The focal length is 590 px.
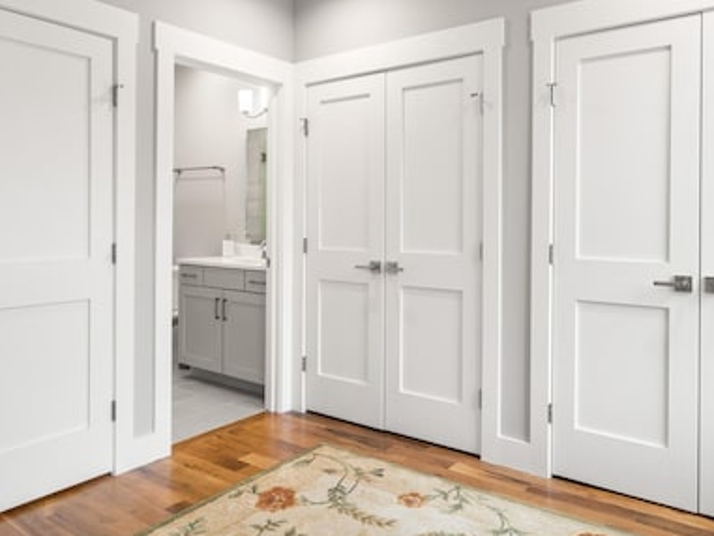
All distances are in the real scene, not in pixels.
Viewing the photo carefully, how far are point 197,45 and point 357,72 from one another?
35.4 inches

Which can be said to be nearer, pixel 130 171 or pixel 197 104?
pixel 130 171

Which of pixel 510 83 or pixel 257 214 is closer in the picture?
pixel 510 83

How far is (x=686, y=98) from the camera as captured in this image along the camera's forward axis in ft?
7.69

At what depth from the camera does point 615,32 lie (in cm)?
249

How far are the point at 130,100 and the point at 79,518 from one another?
1.86 meters

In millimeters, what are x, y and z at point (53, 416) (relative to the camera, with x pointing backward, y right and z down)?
(-2766, -1352, 655)

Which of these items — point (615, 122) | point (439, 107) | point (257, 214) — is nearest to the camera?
point (615, 122)

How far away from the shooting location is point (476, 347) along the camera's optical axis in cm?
309

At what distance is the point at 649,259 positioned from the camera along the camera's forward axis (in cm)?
250

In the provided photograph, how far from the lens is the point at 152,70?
9.71ft

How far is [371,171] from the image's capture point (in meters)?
3.39

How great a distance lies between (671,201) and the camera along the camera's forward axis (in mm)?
2415

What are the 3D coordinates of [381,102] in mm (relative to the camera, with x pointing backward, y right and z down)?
(-3311, 145, -964)

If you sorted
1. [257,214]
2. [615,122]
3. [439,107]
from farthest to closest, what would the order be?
[257,214] > [439,107] > [615,122]

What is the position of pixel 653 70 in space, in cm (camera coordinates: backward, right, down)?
(-243, 130, -87)

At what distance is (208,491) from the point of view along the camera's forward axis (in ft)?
9.13

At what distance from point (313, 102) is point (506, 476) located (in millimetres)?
2401

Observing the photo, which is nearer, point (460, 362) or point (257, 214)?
point (460, 362)

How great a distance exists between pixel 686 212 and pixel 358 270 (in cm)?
181

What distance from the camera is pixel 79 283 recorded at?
110 inches

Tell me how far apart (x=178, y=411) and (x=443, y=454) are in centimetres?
176

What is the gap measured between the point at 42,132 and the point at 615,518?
294 centimetres
